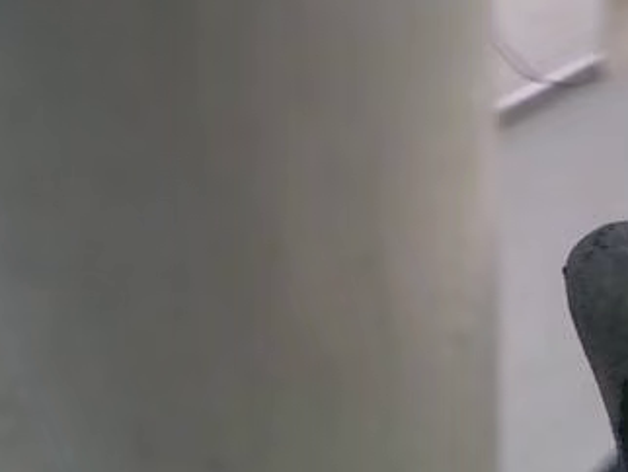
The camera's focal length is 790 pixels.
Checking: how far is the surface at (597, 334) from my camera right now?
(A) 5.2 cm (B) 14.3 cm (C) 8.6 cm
(C) 8.6 cm
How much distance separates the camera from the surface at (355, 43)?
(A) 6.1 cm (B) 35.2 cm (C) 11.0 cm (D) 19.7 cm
(A) 6.1 cm
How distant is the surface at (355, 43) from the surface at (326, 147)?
0.8 cm
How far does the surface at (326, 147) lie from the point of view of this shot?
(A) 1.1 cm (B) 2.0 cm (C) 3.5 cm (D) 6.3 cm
(D) 6.3 cm
